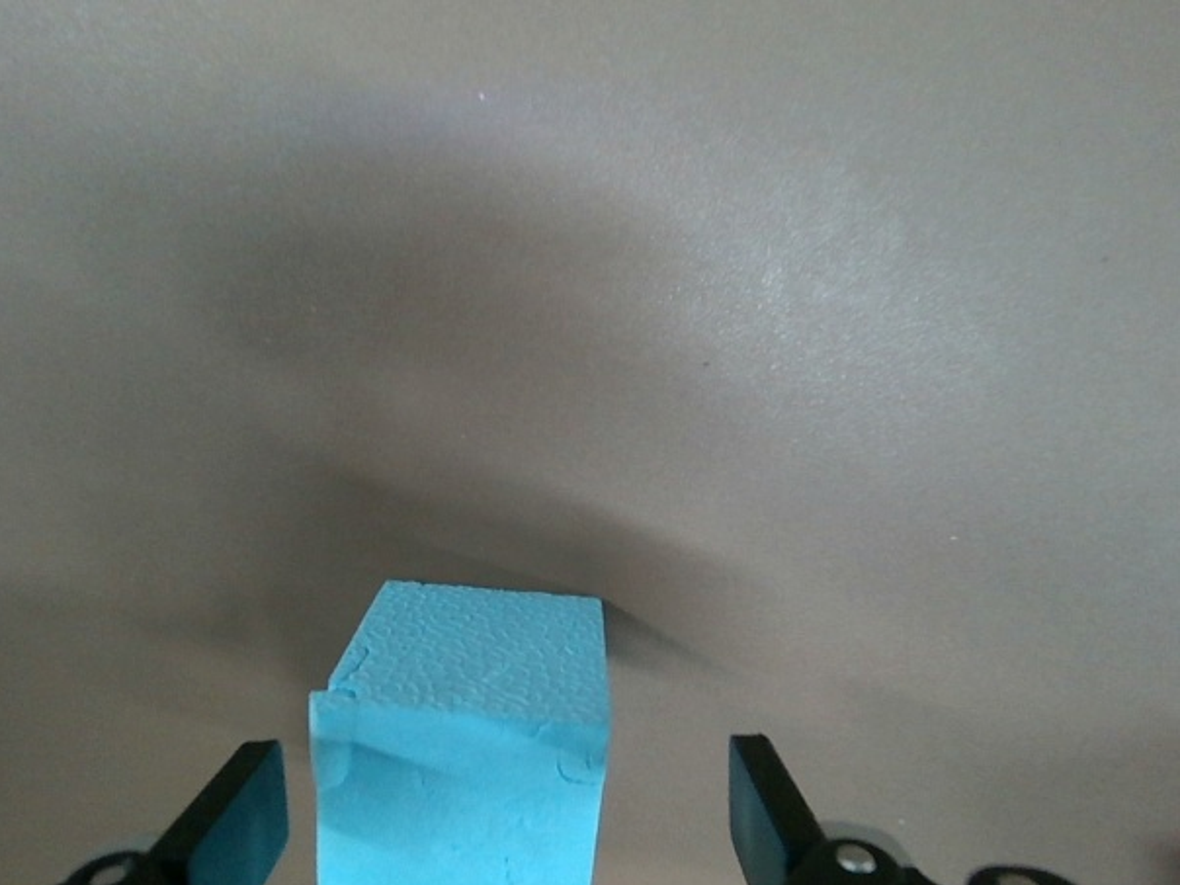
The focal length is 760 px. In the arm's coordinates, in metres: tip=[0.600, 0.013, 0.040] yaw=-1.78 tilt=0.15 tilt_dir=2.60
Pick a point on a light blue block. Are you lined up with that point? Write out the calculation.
Light blue block: at (462, 721)
Going straight down, the gripper lands at: (509, 747)
Gap right in the picture ≈ -0.007 m
Gap up in the picture ≈ 0.018 m
Picture right, in the arm's axes = (cos(yaw), sin(yaw)) = (cos(-1.78), sin(-1.78)) = (-0.208, -0.978)
Picture up, in the arm's axes = (-sin(yaw), cos(yaw)) = (0.978, -0.208)
Move = gap right * picture right + gap up * picture up = -0.007 * (-0.208, -0.978) + 0.018 * (0.978, -0.208) = (0.019, 0.003) m
Goal = tip + move = (0.600, 0.013) + (0.019, 0.003) = (0.619, 0.016) m
Distance to move = sqrt(0.019^2 + 0.003^2) = 0.019 m
Lined up (within 0.02 m)? 0.019 < 0.02, so yes
